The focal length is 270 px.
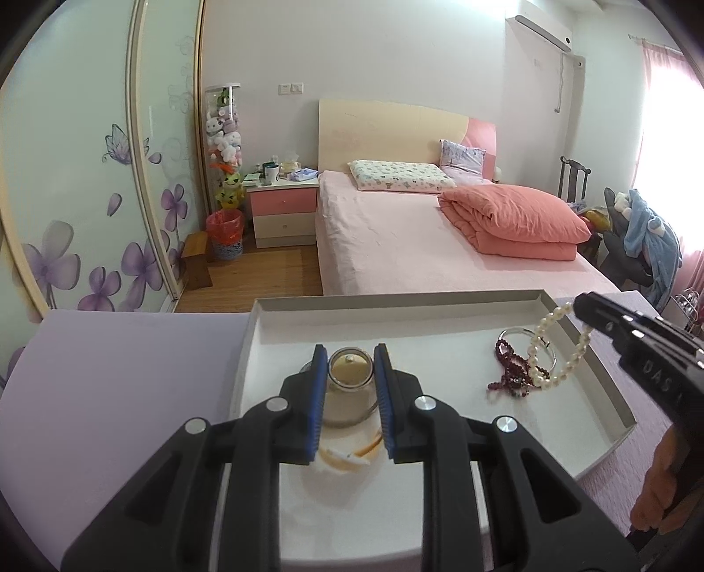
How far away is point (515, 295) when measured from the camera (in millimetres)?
268

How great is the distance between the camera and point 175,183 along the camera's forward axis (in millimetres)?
1266

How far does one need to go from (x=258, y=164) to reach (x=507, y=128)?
215.8cm

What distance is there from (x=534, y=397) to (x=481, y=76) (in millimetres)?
2448

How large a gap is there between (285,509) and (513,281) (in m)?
1.034

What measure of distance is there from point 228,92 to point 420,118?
1.374m

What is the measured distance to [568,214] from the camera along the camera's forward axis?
96.5 cm

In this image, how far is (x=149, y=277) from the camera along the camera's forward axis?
3.492 ft

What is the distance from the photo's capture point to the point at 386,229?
113.7 centimetres

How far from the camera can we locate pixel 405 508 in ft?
0.409

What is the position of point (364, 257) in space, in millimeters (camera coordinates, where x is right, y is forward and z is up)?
(50, 953, 105)

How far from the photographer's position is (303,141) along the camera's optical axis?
1732 millimetres

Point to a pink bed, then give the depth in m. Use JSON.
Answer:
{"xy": [418, 238], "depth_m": 1.104}

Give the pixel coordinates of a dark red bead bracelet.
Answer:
[511, 372]

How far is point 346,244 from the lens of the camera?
1029mm

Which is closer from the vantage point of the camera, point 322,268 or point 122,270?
point 122,270

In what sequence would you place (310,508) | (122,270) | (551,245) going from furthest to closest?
(551,245) → (122,270) → (310,508)

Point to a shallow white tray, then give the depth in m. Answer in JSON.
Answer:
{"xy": [396, 300], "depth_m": 0.251}

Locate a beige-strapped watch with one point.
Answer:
(350, 387)

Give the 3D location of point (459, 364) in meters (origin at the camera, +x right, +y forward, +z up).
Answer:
(0.097, 0.222, -0.069)

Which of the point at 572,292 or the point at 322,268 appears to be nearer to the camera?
the point at 572,292
